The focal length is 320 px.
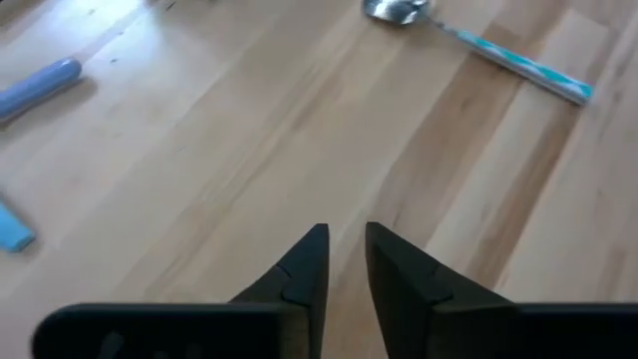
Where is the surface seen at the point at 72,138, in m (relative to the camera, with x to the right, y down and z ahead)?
(-0.163, -0.029, 0.209)

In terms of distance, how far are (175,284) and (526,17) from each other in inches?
12.40

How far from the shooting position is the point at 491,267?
0.187m

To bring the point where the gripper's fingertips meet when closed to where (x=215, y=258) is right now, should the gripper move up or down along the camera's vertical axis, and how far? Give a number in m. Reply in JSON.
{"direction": "down", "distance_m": 0.025}

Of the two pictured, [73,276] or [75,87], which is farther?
[75,87]

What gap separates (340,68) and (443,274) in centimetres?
19.2

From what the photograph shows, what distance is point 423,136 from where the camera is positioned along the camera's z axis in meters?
0.215

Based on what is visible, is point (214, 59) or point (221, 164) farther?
point (214, 59)

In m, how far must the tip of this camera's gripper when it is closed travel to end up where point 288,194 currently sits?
0.096

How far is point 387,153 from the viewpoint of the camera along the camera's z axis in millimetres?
210

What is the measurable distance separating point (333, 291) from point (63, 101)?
21.9 cm

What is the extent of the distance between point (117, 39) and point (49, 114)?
0.071 meters

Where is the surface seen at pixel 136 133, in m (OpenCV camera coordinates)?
(-0.122, -0.032, 0.211)

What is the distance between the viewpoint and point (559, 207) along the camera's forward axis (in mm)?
200

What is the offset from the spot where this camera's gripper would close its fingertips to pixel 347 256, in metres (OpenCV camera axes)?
(0.005, 0.024, 0.078)

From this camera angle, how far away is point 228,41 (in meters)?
0.237

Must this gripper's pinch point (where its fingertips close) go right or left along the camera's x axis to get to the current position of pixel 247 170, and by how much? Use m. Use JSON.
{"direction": "left", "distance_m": 0.057}

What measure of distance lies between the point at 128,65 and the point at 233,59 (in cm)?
7.5

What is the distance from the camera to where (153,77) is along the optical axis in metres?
0.225

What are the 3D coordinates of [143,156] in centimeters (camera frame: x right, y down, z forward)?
(-11.4, -1.7, 20.6)

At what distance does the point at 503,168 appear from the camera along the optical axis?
0.683ft

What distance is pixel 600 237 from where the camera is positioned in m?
0.194

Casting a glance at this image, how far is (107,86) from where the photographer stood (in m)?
0.222

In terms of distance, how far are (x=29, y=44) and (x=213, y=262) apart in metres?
0.213
